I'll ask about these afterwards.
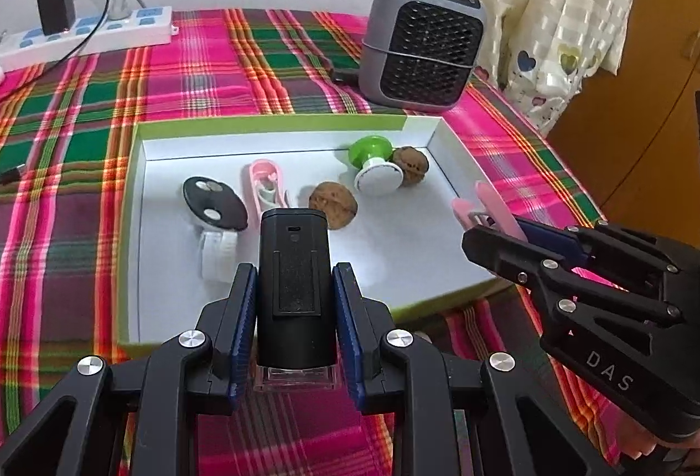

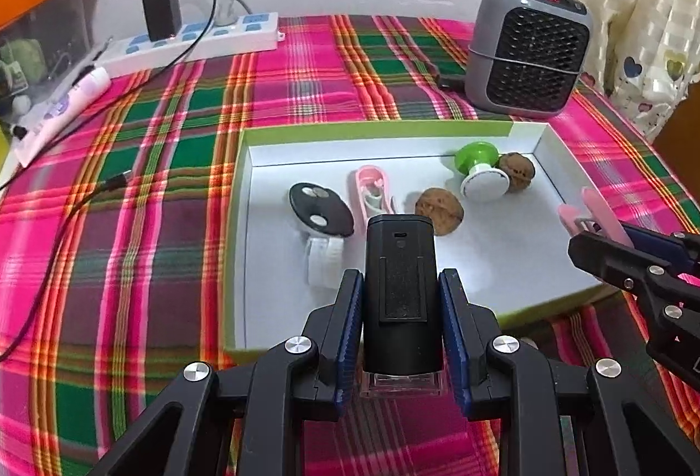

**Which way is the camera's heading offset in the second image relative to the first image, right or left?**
left

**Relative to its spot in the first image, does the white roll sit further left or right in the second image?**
right

